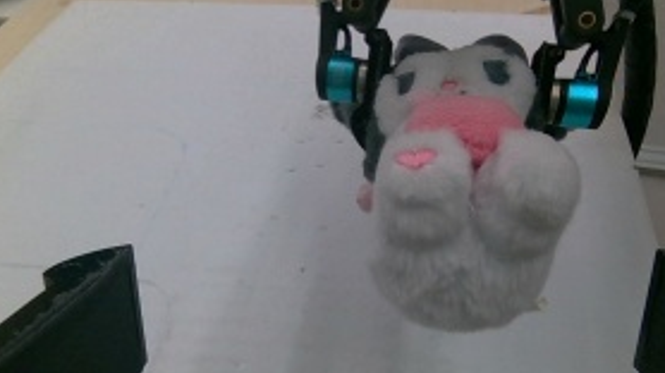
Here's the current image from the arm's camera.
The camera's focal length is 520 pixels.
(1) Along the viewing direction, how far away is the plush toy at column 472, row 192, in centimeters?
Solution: 11.7cm
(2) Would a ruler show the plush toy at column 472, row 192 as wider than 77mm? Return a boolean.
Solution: false
